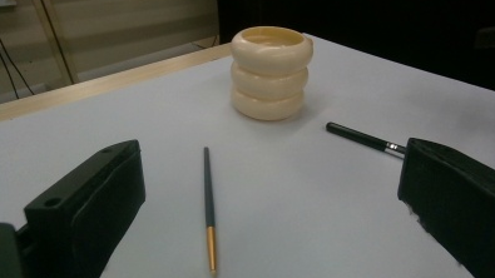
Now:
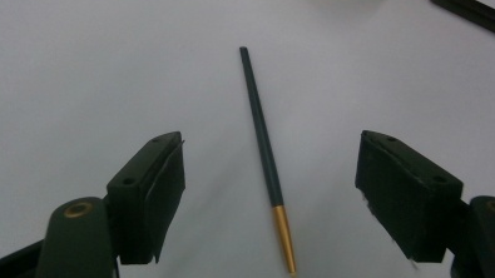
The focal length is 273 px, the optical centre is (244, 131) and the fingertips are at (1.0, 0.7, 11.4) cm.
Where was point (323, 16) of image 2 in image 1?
[259, 136]
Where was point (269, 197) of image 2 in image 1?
[206, 222]
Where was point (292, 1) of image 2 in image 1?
[241, 128]
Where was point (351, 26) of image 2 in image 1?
[276, 141]
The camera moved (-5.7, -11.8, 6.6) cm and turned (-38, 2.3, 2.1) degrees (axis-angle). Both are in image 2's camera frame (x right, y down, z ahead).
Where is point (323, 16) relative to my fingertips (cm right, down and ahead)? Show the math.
Same point in image 1: (259, 136)
Lens distortion: small
Corrected for the turn = (259, 136) rotated by (38, -2.3, -2.1) degrees = (246, -75)
Parallax in y = -75 - 16 = -91 px
Pixels from centre = -75 - 131 = -206 px
Depth = (focal length * move down - pixels from centre * move ahead) / parallax = (273 * (-11.8) - (-206) * 6.6) / (-91) = (-3221.4 - (-1359.6)) / (-91) = -1861.8 / (-91) = 20.5 cm
Right of the camera = (x - centre x) * depth / focal length = (323 - 244) * 20.5 / 273 = 5.9 cm
Down from the camera = (y - centre y) * depth / focal length = (16 - 131) * 20.5 / 273 = -8.6 cm
Offset = (right, down, depth) - fingertips = (5.9, -8.6, 20.5) - (1.0, 0.7, 11.4) = (4.9, -9.3, 9.1) cm
Between the fingers? no
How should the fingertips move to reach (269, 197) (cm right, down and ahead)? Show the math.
Same point in image 1: (206, 222)
Lens distortion: small
Corrected for the turn = (206, 222) rotated by (38, -2.3, -2.1) degrees = (194, 36)
Parallax in y = 36 - 197 = -161 px
Pixels from centre = 36 - 131 = -95 px
Depth = (focal length * move down - pixels from centre * move ahead) / parallax = (273 * (-11.8) - (-95) * 6.6) / (-161) = (-3221.4 - (-627)) / (-161) = -2594.4 / (-161) = 16.1 cm
Right of the camera = (x - centre x) * depth / focal length = (269 - 244) * 16.1 / 273 = 1.5 cm
Down from the camera = (y - centre y) * depth / focal length = (197 - 131) * 16.1 / 273 = 3.9 cm
Offset = (right, down, depth) - fingertips = (1.5, 3.9, 16.1) - (1.0, 0.7, 11.4) = (0.5, 3.2, 4.7) cm
Between the fingers? no
